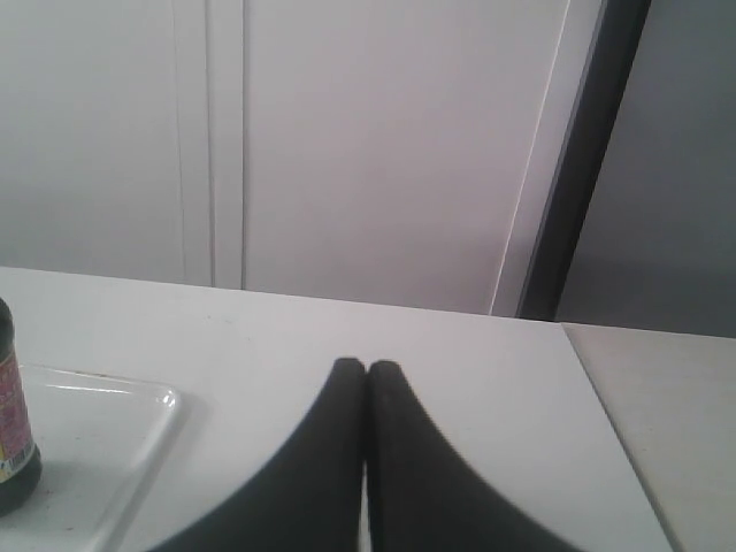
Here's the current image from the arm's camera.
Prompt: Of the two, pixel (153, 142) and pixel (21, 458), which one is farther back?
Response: Pixel (153, 142)

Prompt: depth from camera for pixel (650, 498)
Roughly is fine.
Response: 51 cm

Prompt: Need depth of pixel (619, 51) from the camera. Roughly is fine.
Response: 94 cm

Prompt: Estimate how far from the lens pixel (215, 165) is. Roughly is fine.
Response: 115 cm

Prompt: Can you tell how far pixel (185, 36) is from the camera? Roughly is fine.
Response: 104 cm

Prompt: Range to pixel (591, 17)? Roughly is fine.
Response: 100 cm

